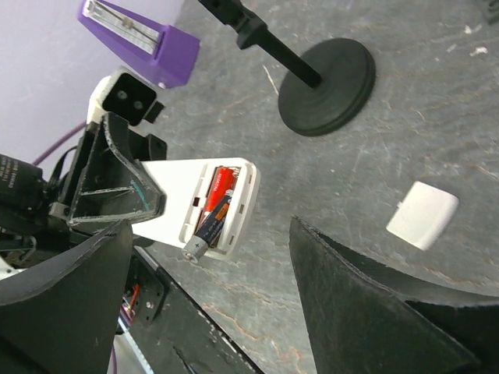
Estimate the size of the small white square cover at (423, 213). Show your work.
Physical size ≈ 4.9 cm
Opposite edges: (407, 242), (438, 188)
Size in pixels = sqrt((438 - 407)^2 + (242 - 188)^2) = 62 px
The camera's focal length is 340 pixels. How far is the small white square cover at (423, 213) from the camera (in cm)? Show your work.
Depth = focal length * physical size / size in pixels = 340 * 4.9 / 62 = 26.9 cm
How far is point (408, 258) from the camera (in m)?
0.275
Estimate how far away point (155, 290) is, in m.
0.496
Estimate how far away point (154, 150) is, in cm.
29.9
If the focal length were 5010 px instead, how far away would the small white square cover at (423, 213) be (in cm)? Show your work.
Depth = focal length * physical size / size in pixels = 5010 * 4.9 / 62 = 396.0 cm
